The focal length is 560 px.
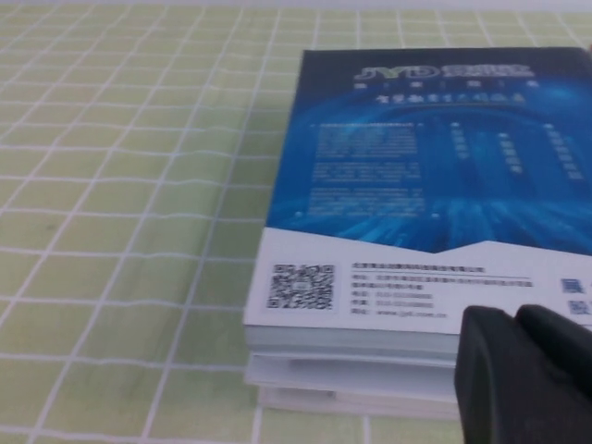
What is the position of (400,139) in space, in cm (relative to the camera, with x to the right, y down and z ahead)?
(6.6, -5.4, 33.7)

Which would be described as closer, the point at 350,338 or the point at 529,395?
the point at 529,395

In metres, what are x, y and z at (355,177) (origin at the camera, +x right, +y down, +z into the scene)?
(0.036, -0.029, 0.308)

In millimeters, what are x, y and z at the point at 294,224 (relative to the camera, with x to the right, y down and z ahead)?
(2, -3, 278)

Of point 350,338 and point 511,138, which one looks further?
point 511,138

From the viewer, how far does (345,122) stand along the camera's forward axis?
1.173 ft

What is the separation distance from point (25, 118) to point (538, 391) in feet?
1.672

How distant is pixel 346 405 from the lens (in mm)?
259

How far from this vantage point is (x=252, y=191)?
400mm

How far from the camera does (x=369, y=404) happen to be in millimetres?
258

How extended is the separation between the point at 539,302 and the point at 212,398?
0.151 m

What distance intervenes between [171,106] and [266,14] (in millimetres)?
269

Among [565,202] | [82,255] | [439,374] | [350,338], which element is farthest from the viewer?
[82,255]

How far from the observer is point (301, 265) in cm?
25.6

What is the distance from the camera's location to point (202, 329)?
29.9 cm

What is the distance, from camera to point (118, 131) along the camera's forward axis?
0.476 metres

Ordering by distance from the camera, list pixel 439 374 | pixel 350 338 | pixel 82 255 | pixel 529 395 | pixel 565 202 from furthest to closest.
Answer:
pixel 82 255 → pixel 565 202 → pixel 439 374 → pixel 350 338 → pixel 529 395

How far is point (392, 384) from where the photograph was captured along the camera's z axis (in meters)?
0.253

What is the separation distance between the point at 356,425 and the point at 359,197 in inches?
4.44

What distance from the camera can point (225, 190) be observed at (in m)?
0.403

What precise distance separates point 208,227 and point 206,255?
2.9 cm

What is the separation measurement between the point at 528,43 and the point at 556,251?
443 millimetres

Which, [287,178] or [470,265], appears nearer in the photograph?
[470,265]
